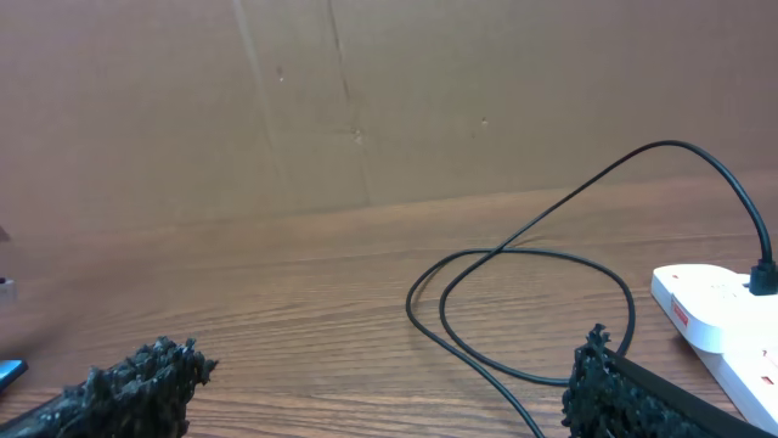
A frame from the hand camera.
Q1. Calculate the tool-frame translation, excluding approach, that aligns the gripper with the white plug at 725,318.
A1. Right by 217 mm, down by 92 mm.

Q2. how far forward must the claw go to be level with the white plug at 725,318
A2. 131 mm.

